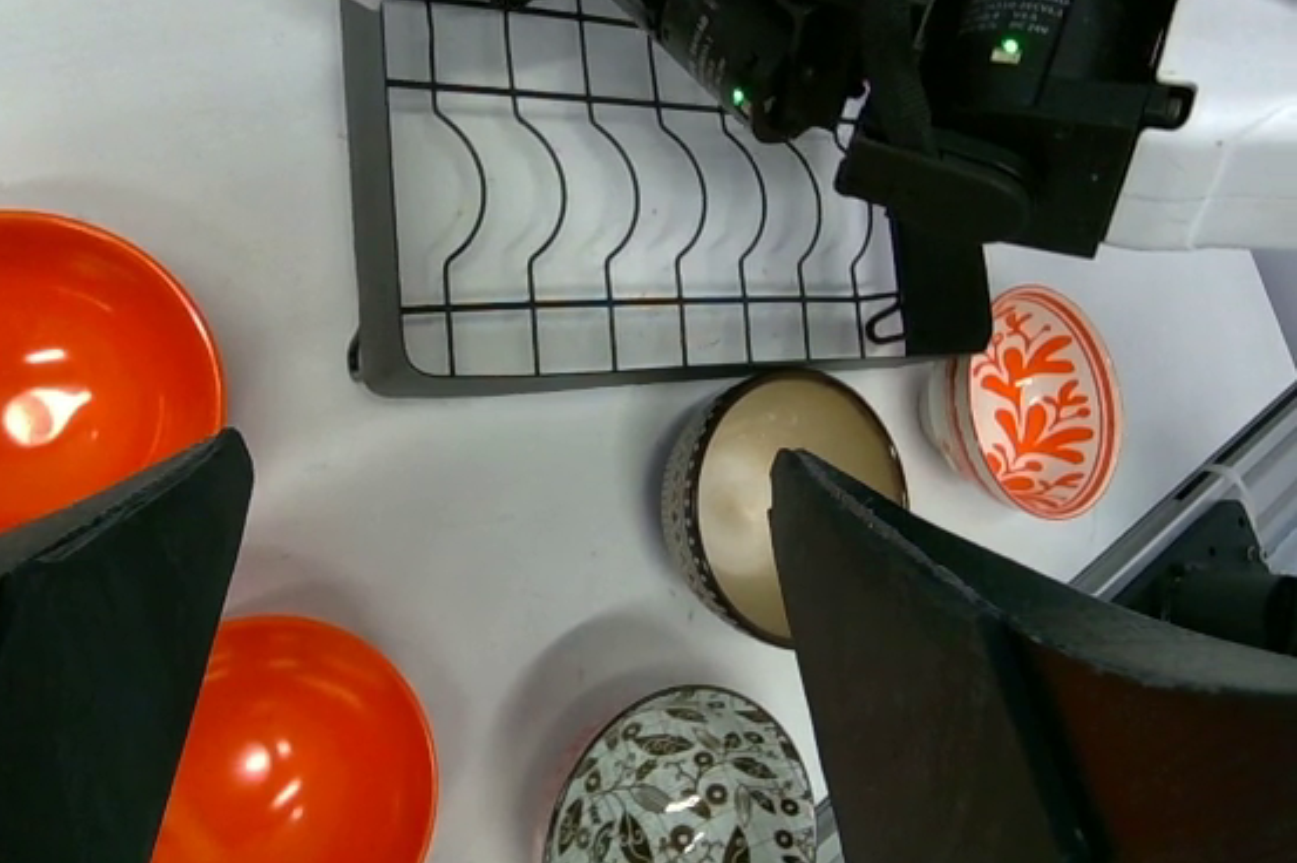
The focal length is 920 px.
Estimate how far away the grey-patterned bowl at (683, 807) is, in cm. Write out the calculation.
Physical size ≈ 9.7 cm
Edge pixels: (559, 799), (810, 799)
Apparent size = 810 - 559 = 251 px
Depth = focal length * physical size / apparent size = 920 * 9.7 / 251 = 35.6 cm
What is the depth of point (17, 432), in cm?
28.3
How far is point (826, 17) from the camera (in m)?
0.257
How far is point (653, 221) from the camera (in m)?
0.407
